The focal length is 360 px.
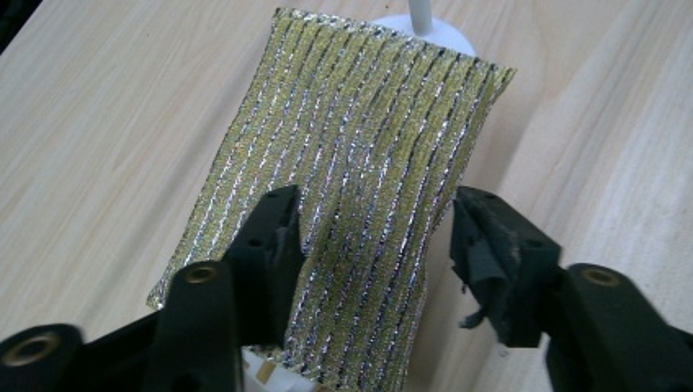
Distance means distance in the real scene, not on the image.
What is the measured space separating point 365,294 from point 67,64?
0.852 feet

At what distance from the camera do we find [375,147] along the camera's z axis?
0.397 feet

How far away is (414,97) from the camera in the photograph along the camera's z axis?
0.12m

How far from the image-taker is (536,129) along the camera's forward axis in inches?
5.64

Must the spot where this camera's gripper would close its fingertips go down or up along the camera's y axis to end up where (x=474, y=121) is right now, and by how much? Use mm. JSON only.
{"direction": "up", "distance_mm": 31}

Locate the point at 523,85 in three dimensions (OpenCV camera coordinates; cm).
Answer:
(7.7, -4.7, 15.1)

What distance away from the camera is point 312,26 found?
0.437 feet

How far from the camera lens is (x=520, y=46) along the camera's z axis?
0.515 feet

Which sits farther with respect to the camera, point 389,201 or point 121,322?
point 121,322

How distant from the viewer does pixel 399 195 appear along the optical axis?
0.12m

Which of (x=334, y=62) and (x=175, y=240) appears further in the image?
(x=175, y=240)

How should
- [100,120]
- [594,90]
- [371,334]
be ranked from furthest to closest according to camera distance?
[100,120] → [594,90] → [371,334]

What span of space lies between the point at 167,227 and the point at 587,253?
18.1cm

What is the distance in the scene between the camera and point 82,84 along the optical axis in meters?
0.23

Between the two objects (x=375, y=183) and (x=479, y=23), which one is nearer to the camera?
(x=375, y=183)

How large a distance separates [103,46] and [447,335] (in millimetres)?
270

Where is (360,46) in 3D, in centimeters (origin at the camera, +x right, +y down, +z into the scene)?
(0.6, -5.4, 12.9)

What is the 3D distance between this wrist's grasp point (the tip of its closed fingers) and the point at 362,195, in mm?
11

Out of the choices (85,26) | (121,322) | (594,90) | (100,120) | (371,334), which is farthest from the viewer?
(85,26)

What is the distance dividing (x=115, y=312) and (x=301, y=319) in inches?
4.30

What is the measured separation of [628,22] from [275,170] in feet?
0.52

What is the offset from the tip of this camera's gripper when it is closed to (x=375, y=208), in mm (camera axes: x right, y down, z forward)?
(-1, -2, 5)

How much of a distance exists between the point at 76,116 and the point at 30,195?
0.05 metres

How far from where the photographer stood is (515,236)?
0.07m

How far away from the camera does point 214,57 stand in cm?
20.3

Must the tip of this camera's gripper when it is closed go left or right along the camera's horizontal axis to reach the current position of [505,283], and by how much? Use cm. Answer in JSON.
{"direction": "right", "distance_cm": 2.3}

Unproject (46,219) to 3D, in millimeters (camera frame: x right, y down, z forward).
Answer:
(-168, 14, 198)
